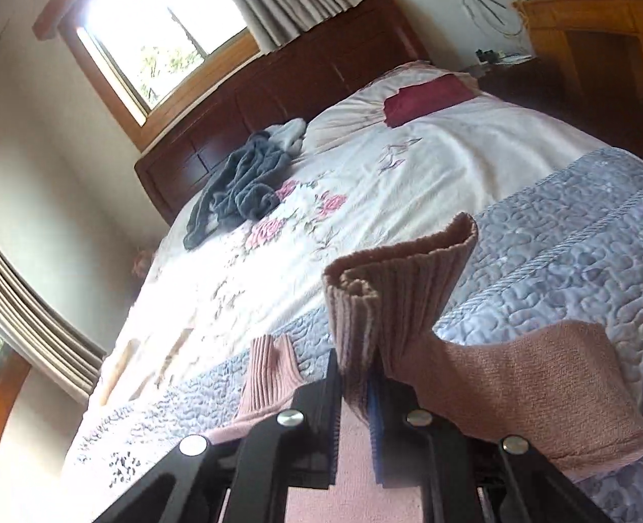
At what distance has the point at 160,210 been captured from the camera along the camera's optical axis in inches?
71.45

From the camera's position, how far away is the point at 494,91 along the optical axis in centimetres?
117.3

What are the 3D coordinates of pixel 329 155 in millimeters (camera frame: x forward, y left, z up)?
(1087, -23, 385)

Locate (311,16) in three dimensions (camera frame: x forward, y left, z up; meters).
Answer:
(1.241, 0.093, 1.262)

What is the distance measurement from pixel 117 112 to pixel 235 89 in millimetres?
888

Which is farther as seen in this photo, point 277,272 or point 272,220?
point 272,220

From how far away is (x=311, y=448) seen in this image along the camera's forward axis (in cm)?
7.3

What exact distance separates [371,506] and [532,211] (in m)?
0.416

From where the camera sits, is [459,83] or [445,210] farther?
[459,83]

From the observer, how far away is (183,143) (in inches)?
64.23

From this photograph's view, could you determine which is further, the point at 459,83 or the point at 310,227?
the point at 459,83

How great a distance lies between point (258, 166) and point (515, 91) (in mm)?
1272

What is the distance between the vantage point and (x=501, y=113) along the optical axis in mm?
637

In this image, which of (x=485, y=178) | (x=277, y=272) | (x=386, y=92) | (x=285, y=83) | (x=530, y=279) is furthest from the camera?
(x=285, y=83)

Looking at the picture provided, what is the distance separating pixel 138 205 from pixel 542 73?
2582 mm

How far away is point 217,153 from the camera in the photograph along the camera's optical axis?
5.376ft

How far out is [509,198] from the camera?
16.11 inches

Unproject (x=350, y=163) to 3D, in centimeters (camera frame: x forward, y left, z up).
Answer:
(91.7, -8.4, 29.9)

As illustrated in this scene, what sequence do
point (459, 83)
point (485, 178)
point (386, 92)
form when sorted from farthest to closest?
point (386, 92), point (459, 83), point (485, 178)

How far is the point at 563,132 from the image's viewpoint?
443 mm

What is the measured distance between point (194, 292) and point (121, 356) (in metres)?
0.381

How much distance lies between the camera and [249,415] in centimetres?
41.6

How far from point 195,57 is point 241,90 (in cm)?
49.3
